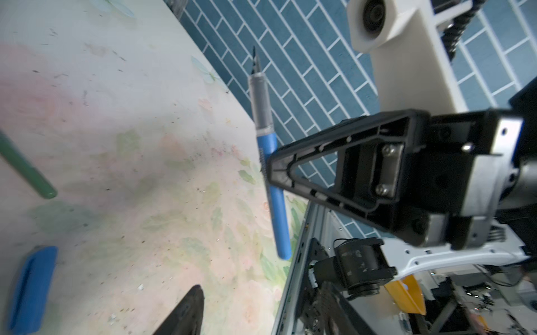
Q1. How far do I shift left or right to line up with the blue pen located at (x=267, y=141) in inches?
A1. right by 0.2 in

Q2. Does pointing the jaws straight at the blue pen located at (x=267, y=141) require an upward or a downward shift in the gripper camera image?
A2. up

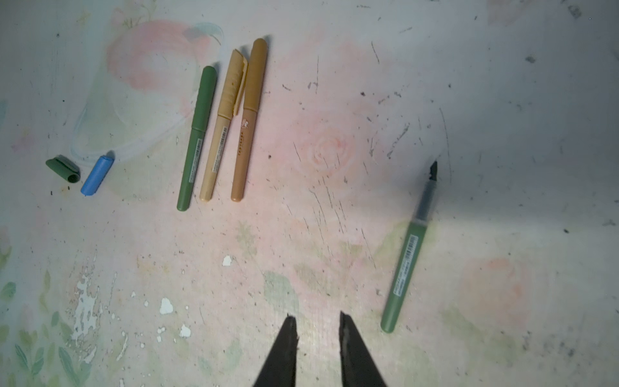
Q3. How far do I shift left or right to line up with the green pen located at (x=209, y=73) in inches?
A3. left by 3.9 in

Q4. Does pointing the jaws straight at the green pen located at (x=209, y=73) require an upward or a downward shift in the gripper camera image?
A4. up

